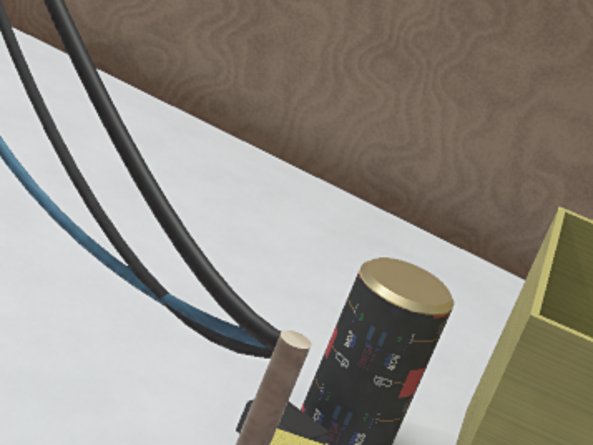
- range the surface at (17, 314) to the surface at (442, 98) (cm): 53
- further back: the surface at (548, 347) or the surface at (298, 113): surface at (298, 113)
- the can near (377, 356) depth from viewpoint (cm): 127
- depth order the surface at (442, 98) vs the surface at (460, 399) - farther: surface at (442, 98)
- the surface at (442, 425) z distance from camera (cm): 139
